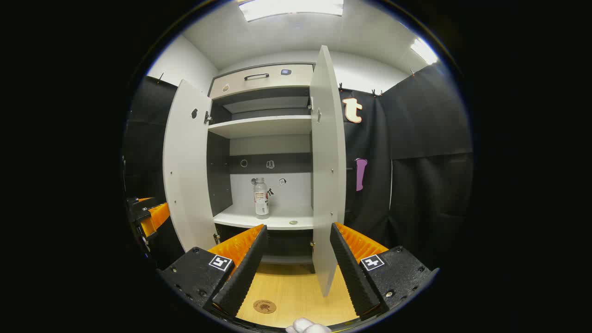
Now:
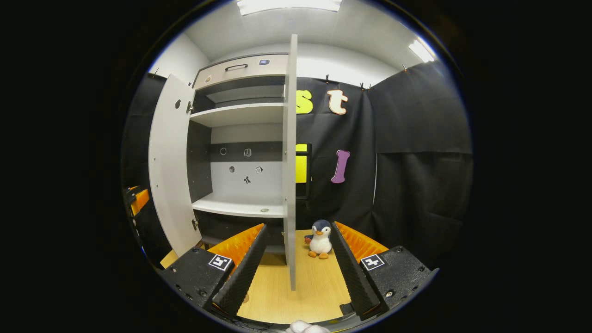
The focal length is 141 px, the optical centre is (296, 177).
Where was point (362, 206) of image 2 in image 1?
[379, 212]
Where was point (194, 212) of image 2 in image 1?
[216, 226]
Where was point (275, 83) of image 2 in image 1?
[298, 94]
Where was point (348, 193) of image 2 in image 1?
[366, 200]
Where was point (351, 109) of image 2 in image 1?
[366, 117]
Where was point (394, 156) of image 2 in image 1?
[407, 161]
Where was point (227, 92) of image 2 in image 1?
[246, 102]
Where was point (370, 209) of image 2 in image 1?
[386, 215]
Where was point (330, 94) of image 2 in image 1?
[345, 103]
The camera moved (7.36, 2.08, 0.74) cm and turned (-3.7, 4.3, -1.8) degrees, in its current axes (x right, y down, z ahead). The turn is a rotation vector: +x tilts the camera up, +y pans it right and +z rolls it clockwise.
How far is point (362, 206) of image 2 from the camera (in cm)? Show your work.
Same point in image 1: (379, 212)
Lens distortion: too large to triangulate
Depth ≈ 112.8 cm
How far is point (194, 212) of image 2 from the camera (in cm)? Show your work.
Same point in image 1: (216, 226)
Lens distortion: too large to triangulate
Depth ≈ 51.4 cm
